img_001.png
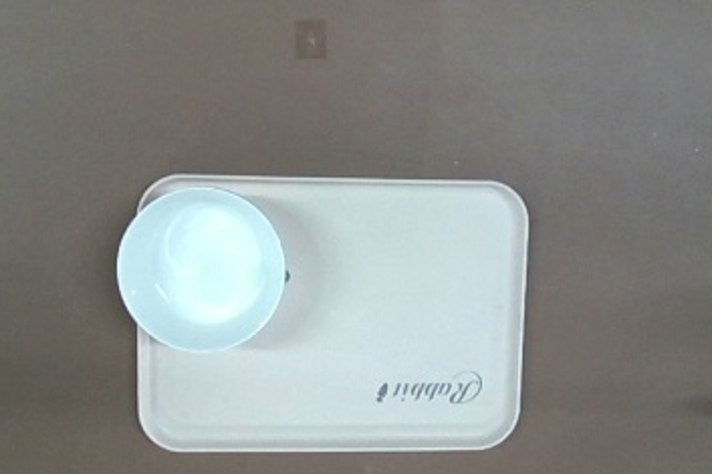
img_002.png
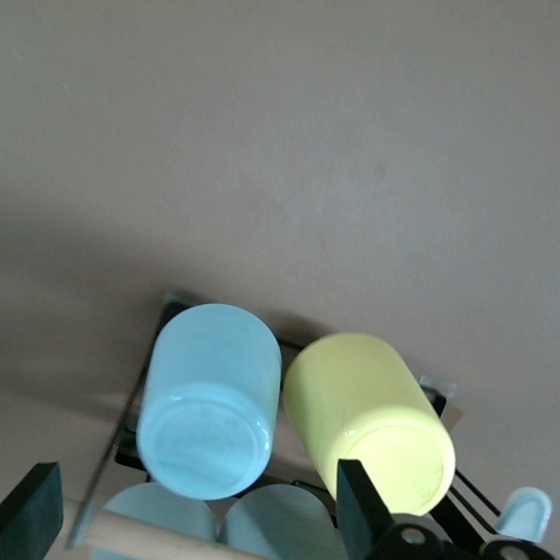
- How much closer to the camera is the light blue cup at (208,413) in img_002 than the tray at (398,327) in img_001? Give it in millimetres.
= 435
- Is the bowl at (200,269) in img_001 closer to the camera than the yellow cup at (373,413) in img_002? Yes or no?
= no
